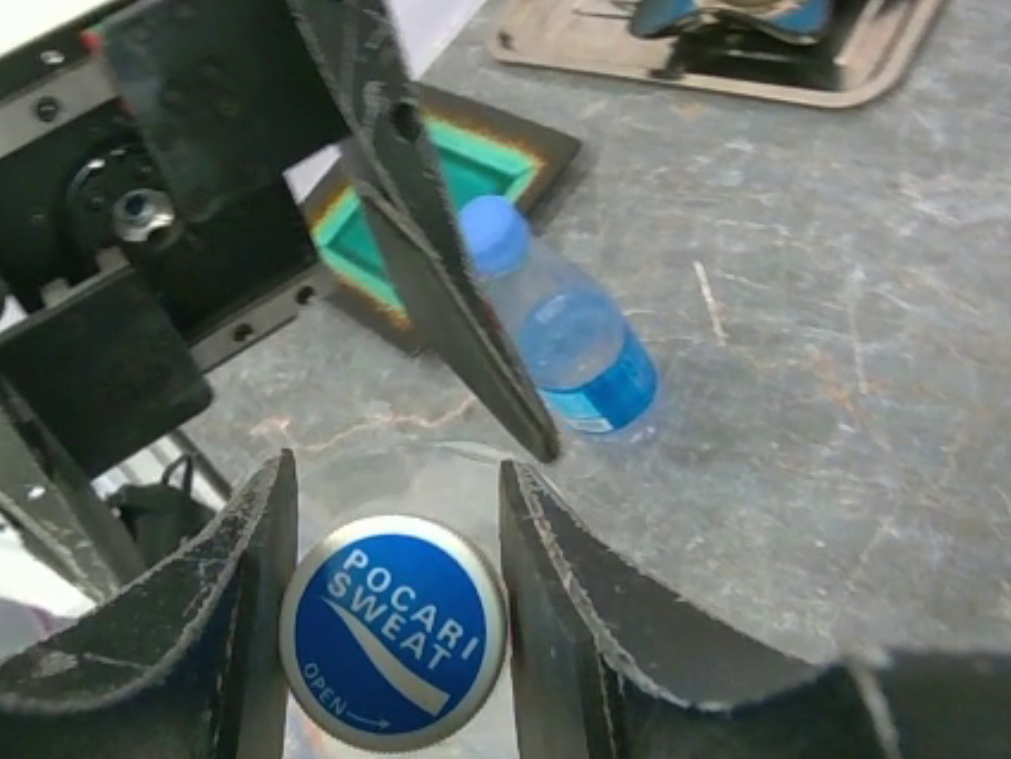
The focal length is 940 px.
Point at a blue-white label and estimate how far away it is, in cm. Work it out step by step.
Pixel: (397, 621)
Endpoints: (393, 531), (393, 738)
Apparent span = 738 - 531 = 207 px
True span: about 2.5 cm
Distance = focal length * true span / apparent span = 940 * 2.5 / 207 = 11.4 cm
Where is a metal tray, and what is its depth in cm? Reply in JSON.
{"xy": [559, 27], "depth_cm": 79.4}
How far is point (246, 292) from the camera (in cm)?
25.4
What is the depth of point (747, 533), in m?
0.524
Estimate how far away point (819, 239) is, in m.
0.588
